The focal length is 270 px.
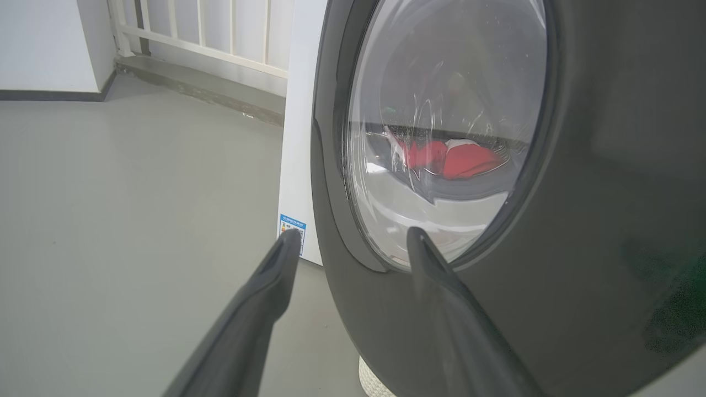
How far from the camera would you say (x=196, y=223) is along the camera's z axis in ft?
2.430

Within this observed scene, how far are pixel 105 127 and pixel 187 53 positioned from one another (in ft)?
1.552

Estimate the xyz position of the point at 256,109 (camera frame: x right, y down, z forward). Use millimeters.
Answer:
(-397, -361, 1132)

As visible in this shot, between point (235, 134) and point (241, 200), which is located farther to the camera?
point (235, 134)

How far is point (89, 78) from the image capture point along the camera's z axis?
985 mm

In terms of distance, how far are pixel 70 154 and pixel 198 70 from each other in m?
0.620

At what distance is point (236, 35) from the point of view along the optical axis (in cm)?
102.8

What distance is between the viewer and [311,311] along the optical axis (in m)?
0.602

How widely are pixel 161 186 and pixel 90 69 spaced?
0.631 m

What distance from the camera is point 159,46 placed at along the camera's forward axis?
120.0 centimetres

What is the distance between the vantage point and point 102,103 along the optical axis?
3.617 feet

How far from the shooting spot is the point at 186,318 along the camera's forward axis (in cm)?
52.7

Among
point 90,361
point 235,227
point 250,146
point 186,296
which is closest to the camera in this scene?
point 90,361

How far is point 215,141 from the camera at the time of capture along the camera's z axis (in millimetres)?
1035

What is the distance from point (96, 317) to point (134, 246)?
0.187 m

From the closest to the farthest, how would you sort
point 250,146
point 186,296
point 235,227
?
1. point 186,296
2. point 235,227
3. point 250,146

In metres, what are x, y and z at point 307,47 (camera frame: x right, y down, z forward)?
(-0.068, -0.238, 0.428)

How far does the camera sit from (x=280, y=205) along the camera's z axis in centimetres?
62.7

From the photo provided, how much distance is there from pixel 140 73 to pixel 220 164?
0.739 meters

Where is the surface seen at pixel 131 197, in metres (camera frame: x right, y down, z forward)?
(-0.627, 0.008, 0.757)

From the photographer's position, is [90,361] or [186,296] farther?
[186,296]

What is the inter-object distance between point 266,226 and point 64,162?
690 mm

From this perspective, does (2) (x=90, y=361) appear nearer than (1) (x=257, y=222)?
Yes
